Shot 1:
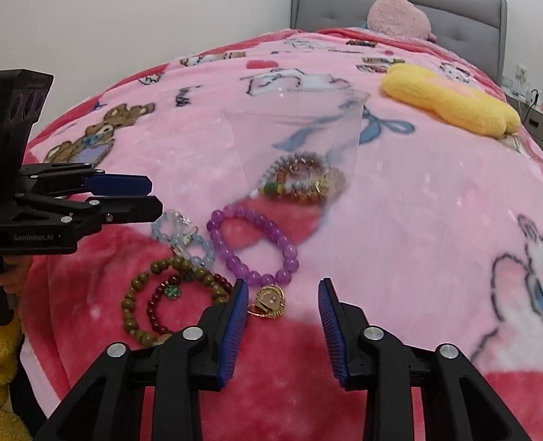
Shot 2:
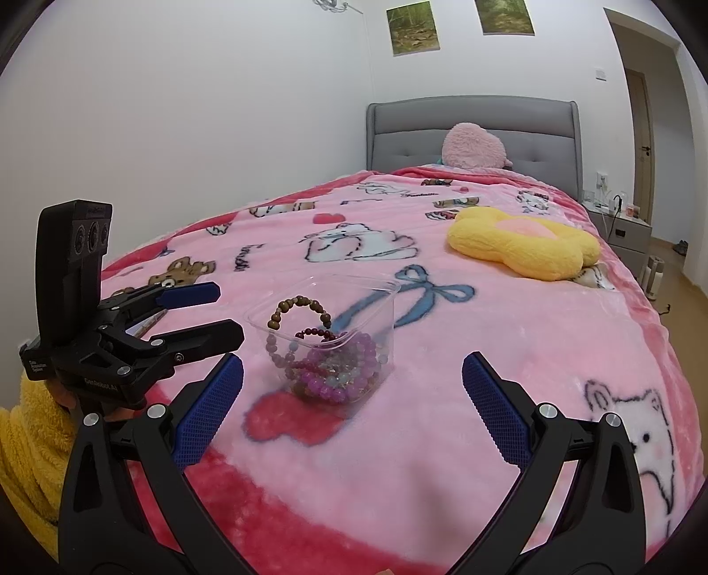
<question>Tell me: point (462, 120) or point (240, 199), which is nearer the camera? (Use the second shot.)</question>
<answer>Point (240, 199).</answer>
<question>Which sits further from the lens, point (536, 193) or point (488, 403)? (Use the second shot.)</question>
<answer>Point (536, 193) is more distant.</answer>
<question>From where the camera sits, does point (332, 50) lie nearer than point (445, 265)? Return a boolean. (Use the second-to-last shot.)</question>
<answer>False</answer>
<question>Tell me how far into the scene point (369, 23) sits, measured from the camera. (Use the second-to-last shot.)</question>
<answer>116.4 cm.</answer>
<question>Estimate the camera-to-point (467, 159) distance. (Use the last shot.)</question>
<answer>Point (467, 159) sits about 139.7 cm away.</answer>
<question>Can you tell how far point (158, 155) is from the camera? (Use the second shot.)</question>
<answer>81.8 cm.</answer>
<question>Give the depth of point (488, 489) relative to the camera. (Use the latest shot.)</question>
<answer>It's roughly 10.6 cm from the lens.</answer>
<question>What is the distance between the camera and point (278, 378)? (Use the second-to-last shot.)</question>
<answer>It's 10.9 cm away.</answer>
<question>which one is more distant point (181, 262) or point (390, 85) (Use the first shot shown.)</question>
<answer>Point (390, 85) lies farther out.</answer>
